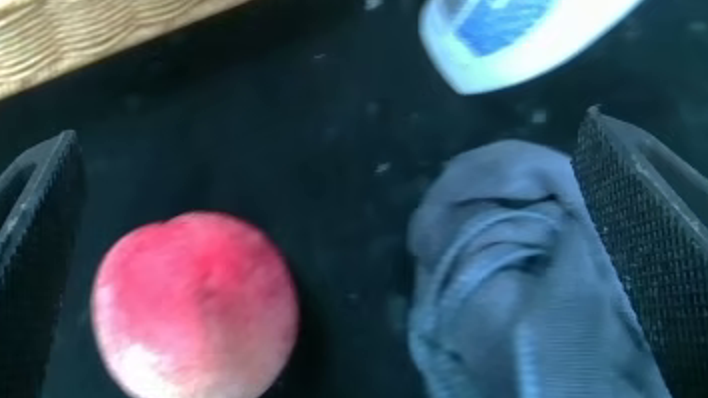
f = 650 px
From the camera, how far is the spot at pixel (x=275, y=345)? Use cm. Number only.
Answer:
20.2
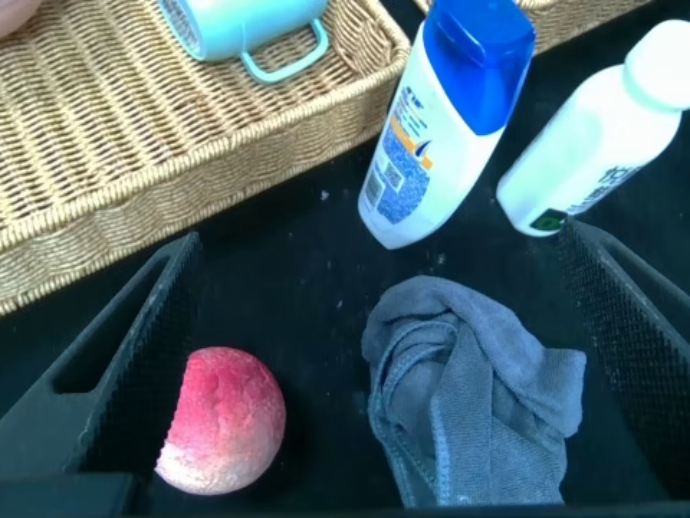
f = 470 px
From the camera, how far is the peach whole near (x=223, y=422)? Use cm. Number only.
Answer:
19.5
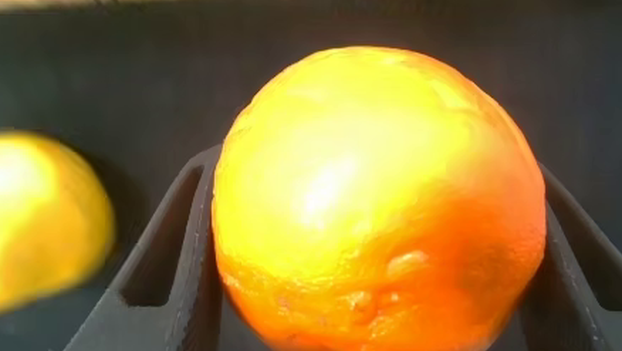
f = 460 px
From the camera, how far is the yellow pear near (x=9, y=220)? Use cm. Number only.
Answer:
17.8
